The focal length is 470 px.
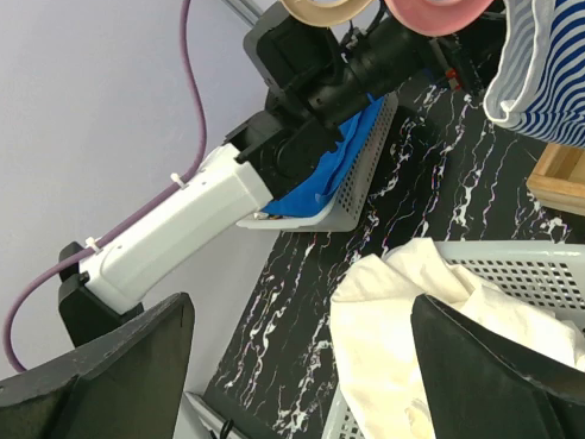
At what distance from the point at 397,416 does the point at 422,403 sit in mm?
35

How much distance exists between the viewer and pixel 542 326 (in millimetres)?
419

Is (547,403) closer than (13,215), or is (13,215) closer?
(547,403)

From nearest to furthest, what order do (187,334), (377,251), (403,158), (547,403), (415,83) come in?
1. (547,403)
2. (187,334)
3. (377,251)
4. (403,158)
5. (415,83)

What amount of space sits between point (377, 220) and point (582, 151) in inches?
12.16

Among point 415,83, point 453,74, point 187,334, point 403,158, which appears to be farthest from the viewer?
point 415,83

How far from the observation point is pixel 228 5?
920 millimetres

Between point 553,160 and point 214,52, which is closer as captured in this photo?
point 553,160

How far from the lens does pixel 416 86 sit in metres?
0.862

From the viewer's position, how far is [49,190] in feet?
2.505

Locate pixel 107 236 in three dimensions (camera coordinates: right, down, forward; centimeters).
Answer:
(-17.2, 1.6, 43.7)

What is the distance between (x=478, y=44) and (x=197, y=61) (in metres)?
0.627

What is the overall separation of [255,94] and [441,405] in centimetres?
91.4

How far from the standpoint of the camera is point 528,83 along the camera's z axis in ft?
0.841

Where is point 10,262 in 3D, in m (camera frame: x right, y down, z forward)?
(-0.447, 0.068, 0.738)

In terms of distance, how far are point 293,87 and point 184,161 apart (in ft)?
1.689

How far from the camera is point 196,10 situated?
88.2 centimetres

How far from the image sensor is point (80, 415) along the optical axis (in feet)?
0.249

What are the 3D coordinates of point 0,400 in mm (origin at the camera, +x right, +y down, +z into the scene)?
(-44, 27, 68)

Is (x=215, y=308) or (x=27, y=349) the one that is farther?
(x=215, y=308)

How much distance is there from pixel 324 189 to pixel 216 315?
387 millimetres

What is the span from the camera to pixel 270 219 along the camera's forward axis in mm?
810

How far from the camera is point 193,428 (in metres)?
0.551
